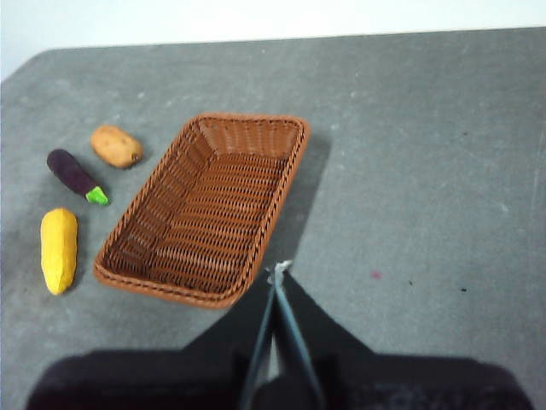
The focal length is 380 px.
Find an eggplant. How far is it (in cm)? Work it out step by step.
Pixel: (63, 164)
Edge pixels: (69, 187), (85, 172)
Span in pixels = √((85 - 69)² + (187 - 172)²) = 22 px
Real span ≈ 3.3 cm
Distance from the camera = focal length · real span / span in pixels = 380 · 3.3 / 22 = 57.0 cm
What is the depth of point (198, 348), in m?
0.08
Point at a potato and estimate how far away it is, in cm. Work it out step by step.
Pixel: (113, 144)
Edge pixels: (93, 132), (136, 161)
Span in pixels = √((136 - 93)² + (161 - 132)²) = 52 px
Real span ≈ 8.0 cm
Distance from the camera = focal length · real span / span in pixels = 380 · 8.0 / 52 = 58.5 cm
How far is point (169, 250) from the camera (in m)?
0.50
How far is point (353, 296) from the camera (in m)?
0.42
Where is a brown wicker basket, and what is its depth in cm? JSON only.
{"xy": [188, 241], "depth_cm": 50.5}
